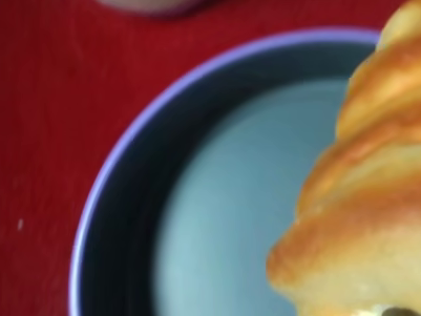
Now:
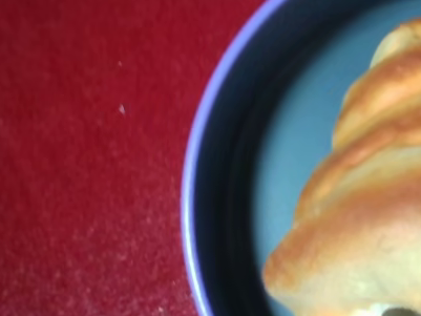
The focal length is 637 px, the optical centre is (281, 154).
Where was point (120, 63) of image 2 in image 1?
[15, 182]
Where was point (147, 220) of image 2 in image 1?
out of view
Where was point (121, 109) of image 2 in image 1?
[19, 227]
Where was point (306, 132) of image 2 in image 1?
[189, 235]
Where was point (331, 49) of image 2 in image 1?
[206, 154]
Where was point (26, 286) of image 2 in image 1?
out of view
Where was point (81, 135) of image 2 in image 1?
out of view
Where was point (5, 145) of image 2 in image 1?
out of view
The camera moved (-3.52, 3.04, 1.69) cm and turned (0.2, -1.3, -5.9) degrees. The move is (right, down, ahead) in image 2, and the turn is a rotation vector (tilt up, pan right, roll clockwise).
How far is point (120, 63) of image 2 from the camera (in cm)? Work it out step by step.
Same point in image 1: (15, 182)
Lens distortion: small
Without the rotation = (15, 182) rotated by (-0.2, 1.3, 5.9) degrees = (30, 157)
Disparity in y = 157 - 63 = 94 px
Pixels from centre = 157 - 154 = 3 px
Depth = (focal length * move down - pixels from centre * move ahead) / disparity = (637 * 3.04 - 3 * 1.69) / 94 = (1936.48 - 5.07) / 94 = 1931.41 / 94 = 20.5 cm
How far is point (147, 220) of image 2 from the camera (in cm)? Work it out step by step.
Same point in image 1: out of view, so can't triangulate
Depth by eye ≈ 19.4 cm
